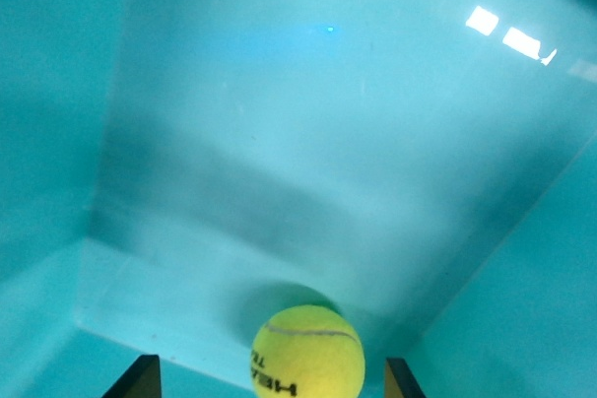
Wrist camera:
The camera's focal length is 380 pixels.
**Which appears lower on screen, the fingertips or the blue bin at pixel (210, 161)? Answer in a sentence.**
In the image, the fingertips appear lower than the blue bin at pixel (210, 161).

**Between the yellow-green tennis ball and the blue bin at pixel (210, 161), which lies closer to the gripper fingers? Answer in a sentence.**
Pretty sure it's the yellow-green tennis ball.

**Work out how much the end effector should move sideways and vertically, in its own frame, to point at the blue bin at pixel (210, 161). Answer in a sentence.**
Go 1.3 inches left and 3.5 inches up.

